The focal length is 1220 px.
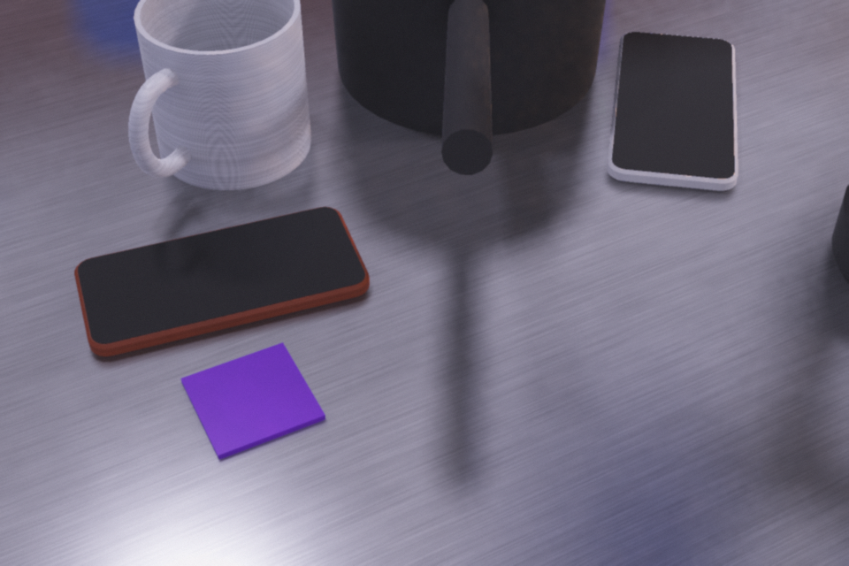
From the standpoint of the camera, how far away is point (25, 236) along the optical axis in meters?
0.655

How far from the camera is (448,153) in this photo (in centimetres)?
51.9

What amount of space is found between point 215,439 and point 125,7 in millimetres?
396

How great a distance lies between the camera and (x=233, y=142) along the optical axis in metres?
0.662

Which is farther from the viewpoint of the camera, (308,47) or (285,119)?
(308,47)

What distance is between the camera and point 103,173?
0.695 metres

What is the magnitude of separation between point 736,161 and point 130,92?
36.8 centimetres

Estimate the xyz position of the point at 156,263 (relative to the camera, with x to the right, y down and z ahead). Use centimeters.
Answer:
(-13.8, -1.0, 62.7)

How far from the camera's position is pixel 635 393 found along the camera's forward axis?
22.50 inches

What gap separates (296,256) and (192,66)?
0.112 m

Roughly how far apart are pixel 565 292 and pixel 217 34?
0.854 feet

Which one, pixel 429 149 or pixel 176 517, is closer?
pixel 176 517

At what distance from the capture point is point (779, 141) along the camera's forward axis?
0.715 m

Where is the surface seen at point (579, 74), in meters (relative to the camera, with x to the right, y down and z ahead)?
(0.093, -0.124, 0.727)

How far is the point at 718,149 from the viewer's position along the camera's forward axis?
695 mm

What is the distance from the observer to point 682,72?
75.2 cm

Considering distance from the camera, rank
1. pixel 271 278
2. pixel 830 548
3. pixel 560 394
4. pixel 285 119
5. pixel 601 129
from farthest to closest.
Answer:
pixel 601 129
pixel 285 119
pixel 271 278
pixel 560 394
pixel 830 548
